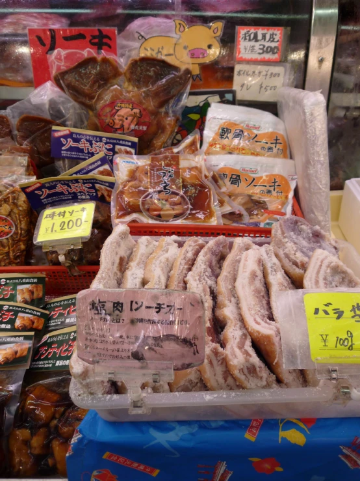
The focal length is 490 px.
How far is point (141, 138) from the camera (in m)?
1.055
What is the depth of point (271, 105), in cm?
112.6
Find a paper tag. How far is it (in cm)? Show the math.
Position in the image: (140, 327)
Edges: (78, 323), (204, 332)
Apparent size = √((204 − 78)² + (332 − 323)²) = 126 px
Physical size ≈ 14.6 cm
Depth = focal length × physical size / apparent size = 490 × 14.6 / 126 = 56.8 cm
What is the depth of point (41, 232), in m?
0.834
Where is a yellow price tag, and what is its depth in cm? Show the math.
Position in the image: (66, 222)
Edges: (38, 233), (94, 211)
Apparent size = √((94 − 38)² + (233 − 211)²) = 60 px
Physical size ≈ 10.4 cm
Depth = focal length × physical size / apparent size = 490 × 10.4 / 60 = 84.9 cm
